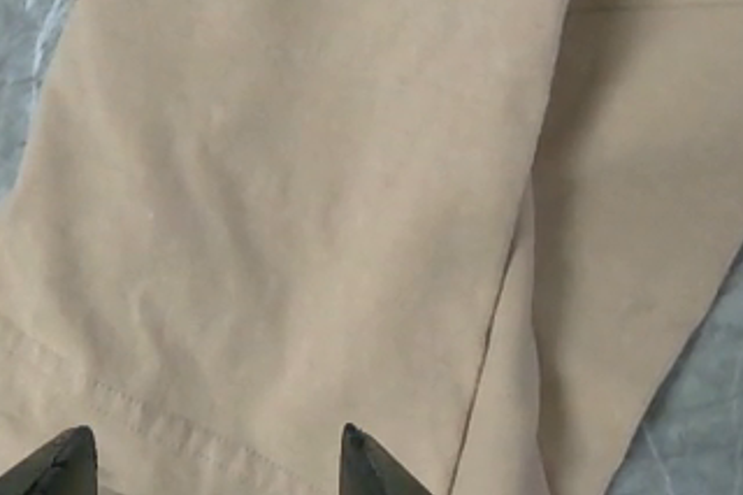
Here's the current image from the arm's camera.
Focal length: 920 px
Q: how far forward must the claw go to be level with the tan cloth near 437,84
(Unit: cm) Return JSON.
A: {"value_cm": 12.7}
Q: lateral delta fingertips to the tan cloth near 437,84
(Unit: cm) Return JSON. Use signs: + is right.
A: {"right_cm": 5.5}
